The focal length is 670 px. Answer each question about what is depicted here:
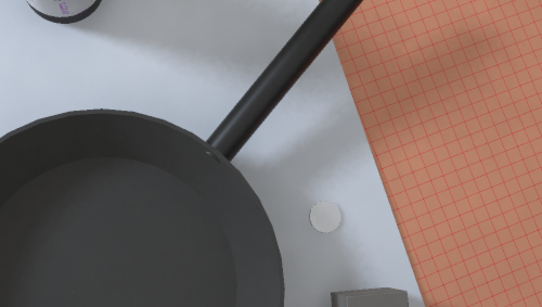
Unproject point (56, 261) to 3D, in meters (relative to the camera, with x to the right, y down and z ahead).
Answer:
(-0.150, 0.076, 0.461)

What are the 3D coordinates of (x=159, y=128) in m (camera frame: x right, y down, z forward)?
(-0.075, -0.017, 0.449)

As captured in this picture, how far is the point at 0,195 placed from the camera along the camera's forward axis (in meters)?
0.45

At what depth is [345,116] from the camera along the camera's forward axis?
0.51 metres

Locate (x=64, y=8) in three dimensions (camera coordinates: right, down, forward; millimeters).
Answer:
(-142, -100, 458)

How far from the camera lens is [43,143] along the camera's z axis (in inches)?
17.61

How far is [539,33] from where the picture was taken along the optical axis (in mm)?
551

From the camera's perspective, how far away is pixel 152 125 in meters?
0.45

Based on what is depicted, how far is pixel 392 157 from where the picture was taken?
518 millimetres

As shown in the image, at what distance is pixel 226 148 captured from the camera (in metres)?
0.45

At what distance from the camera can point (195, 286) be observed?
0.47 metres

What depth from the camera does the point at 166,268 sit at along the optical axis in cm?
47.3
